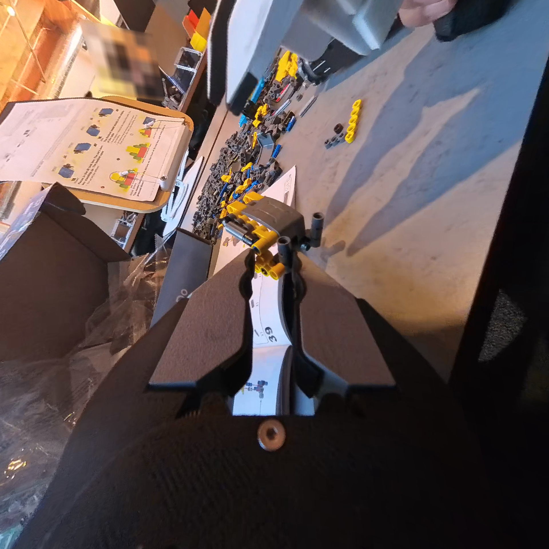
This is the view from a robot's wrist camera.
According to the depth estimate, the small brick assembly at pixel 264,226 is 0.141 m from the camera.
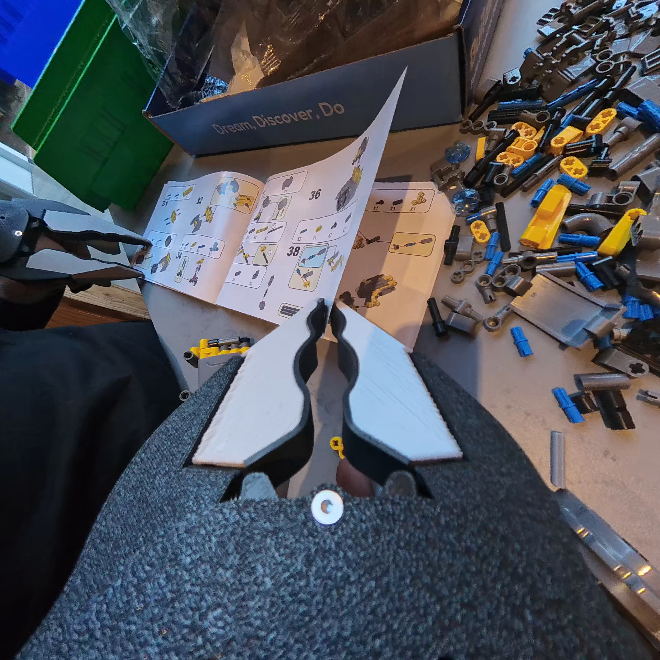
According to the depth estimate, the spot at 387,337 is 0.106 m from the camera.
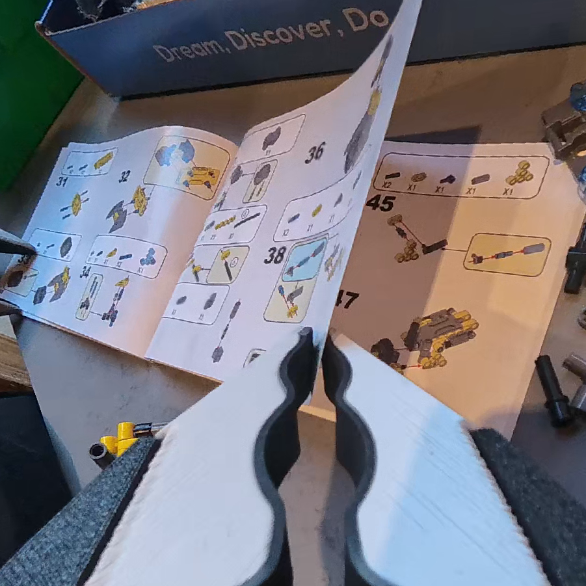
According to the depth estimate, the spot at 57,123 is 0.453 m from the camera.
